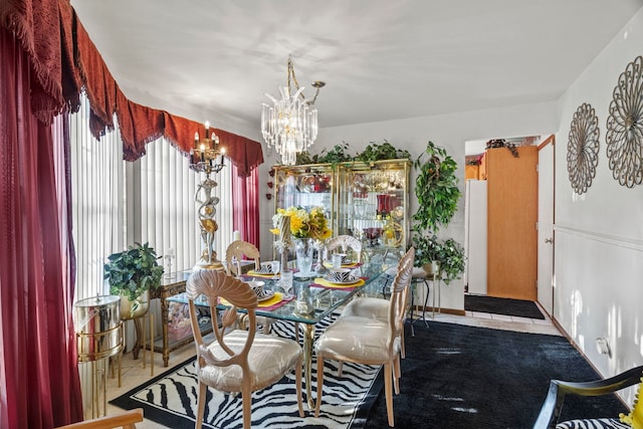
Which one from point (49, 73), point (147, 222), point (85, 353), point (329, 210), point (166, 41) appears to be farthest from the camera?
point (329, 210)

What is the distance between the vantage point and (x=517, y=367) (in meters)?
2.57

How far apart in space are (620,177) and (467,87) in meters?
1.50

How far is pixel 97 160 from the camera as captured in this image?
244 centimetres

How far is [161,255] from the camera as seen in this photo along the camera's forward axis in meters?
3.11

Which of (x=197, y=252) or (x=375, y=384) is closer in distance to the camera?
(x=375, y=384)

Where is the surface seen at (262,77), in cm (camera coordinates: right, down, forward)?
(-52, -120, 278)

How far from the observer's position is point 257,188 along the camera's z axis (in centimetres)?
458

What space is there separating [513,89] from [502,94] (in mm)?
145

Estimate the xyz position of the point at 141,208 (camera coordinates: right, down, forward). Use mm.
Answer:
(-1691, -57, 2967)

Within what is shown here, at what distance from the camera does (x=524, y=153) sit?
4.41 m

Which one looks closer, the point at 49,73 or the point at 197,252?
the point at 49,73

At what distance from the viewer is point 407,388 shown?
7.39 ft

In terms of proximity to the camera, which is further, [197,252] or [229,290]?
[197,252]

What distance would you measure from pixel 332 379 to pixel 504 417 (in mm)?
1141

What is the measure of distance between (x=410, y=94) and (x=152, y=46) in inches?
92.7

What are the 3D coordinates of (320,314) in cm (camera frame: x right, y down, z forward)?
(0, 55, 173)

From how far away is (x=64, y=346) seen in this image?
1.53m

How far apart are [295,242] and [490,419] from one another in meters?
1.69

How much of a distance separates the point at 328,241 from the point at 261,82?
1.69 m

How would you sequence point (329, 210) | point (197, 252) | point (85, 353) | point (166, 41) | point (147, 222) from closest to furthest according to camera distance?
point (85, 353) → point (166, 41) → point (147, 222) → point (197, 252) → point (329, 210)

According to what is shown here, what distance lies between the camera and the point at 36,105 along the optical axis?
1.31 metres

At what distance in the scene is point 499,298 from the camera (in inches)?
179
